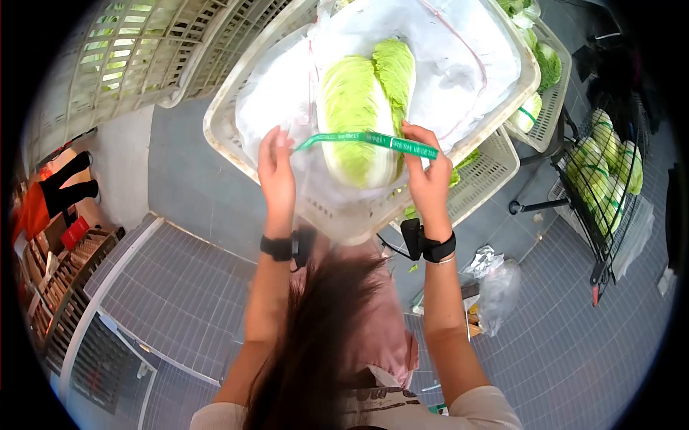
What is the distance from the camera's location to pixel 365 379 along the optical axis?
1.088ft

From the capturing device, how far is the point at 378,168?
0.308m

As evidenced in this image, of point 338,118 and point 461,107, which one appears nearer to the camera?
point 338,118

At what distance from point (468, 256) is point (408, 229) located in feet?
4.715

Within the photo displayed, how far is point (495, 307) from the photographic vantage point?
4.528 ft

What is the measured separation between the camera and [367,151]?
0.967ft

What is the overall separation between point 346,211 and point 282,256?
0.216m

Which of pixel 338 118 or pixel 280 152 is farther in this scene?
pixel 280 152

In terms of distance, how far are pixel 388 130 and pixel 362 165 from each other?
63 millimetres

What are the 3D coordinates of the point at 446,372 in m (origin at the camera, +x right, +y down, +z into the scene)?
(0.153, 0.232, 0.248)

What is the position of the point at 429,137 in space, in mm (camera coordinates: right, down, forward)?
(110, -107, 260)

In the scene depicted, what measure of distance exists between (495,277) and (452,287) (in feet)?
5.464

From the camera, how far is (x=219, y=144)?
352mm

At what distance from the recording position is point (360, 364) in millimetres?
356

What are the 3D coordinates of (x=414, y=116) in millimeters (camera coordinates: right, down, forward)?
(121, -181, 347)

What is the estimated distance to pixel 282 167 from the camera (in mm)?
304

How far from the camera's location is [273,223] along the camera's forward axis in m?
0.314

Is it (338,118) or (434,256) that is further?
(434,256)

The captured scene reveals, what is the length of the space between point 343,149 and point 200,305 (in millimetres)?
1232

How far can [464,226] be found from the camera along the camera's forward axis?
54.09 inches

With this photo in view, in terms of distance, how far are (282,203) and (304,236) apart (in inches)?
2.98
